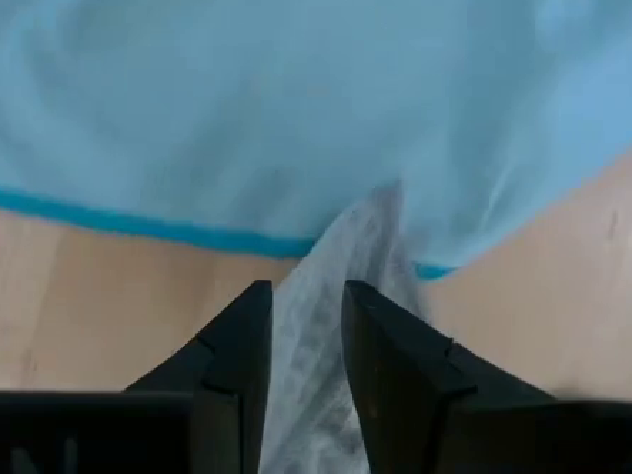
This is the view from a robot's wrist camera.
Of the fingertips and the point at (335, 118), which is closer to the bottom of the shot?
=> the fingertips
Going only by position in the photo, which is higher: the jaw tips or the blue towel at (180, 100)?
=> the blue towel at (180, 100)
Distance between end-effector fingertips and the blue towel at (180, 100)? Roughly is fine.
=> 3 inches
